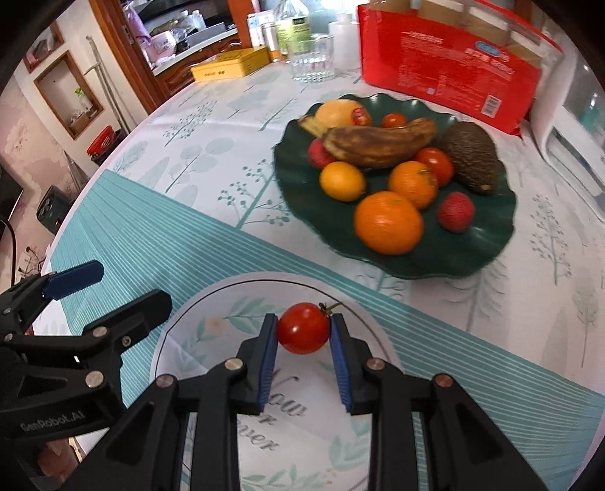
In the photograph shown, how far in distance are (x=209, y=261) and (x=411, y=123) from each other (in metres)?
0.229

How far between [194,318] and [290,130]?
7.83 inches

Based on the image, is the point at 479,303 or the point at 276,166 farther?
the point at 276,166

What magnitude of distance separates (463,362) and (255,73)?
0.587 metres

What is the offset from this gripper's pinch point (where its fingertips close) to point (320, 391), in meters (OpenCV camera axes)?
(0.010, 0.052, 0.007)

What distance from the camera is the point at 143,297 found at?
92 millimetres

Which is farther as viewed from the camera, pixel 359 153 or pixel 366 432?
pixel 359 153

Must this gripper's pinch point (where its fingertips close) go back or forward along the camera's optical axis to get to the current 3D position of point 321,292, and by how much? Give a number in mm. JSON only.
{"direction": "forward", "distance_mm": 36}

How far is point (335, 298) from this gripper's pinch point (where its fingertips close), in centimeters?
4.0

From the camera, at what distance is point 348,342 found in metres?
0.094

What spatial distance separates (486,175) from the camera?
145 millimetres

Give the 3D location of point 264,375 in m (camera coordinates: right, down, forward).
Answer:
(-0.015, 0.045, 0.080)

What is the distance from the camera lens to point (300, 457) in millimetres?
117

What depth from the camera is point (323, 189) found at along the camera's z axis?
18.3 cm

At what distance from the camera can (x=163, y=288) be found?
18.3 centimetres

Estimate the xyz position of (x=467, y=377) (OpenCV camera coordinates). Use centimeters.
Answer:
(12.1, 8.7, 12.2)

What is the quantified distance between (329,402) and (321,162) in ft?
0.610

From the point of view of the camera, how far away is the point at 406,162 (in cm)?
16.1

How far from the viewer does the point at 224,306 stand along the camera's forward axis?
170 mm

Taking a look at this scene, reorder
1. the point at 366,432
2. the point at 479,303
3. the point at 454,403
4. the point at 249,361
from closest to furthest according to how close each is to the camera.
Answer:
the point at 454,403
the point at 249,361
the point at 366,432
the point at 479,303

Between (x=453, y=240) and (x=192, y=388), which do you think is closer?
(x=192, y=388)

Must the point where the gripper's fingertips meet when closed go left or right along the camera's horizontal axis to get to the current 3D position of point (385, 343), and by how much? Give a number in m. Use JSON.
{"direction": "right", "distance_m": 0.055}

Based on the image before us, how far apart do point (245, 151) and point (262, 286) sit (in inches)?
6.57

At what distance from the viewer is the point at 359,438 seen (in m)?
0.119

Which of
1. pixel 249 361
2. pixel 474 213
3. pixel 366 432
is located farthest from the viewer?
pixel 474 213

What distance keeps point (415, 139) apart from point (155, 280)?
0.273 m

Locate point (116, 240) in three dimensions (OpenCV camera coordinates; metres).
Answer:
(-0.237, -0.025, 0.221)
